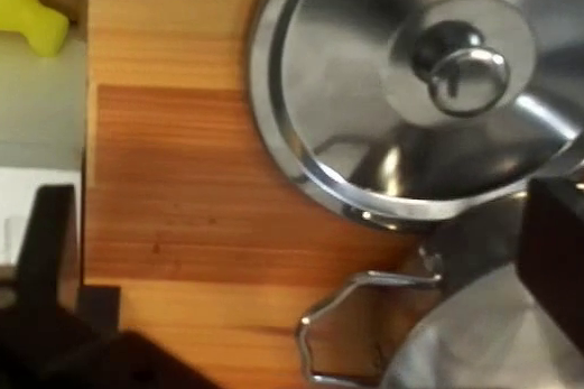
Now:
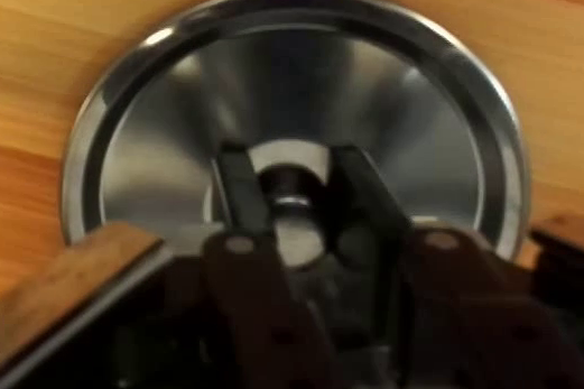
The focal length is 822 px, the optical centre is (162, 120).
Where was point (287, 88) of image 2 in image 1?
out of view
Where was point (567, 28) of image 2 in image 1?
out of view
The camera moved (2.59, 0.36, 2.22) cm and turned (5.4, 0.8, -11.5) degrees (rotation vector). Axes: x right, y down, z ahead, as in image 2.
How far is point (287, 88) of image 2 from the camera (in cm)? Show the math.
In image 1: out of view, so can't triangulate
Estimated depth ~ 16.8 cm
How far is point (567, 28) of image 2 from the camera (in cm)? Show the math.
In image 1: out of view, so can't triangulate
Estimated depth ~ 16.3 cm
